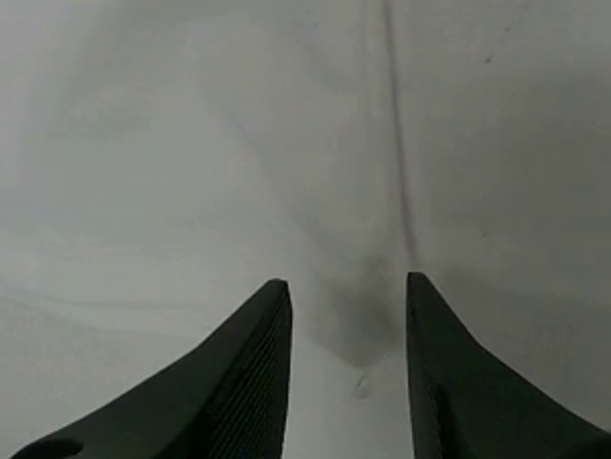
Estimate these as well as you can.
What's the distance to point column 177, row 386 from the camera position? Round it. ~10 cm
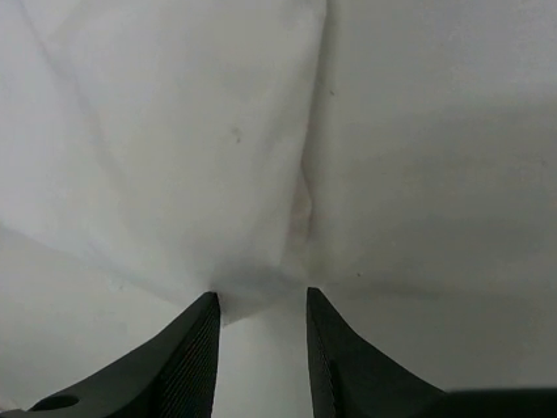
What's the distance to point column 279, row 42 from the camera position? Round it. ~14 cm
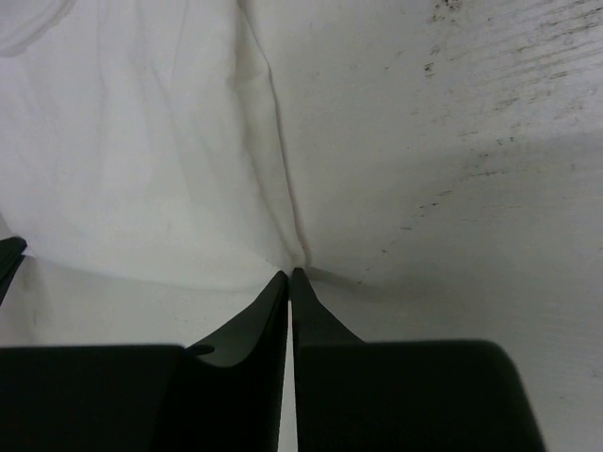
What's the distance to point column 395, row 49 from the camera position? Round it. ~11 cm
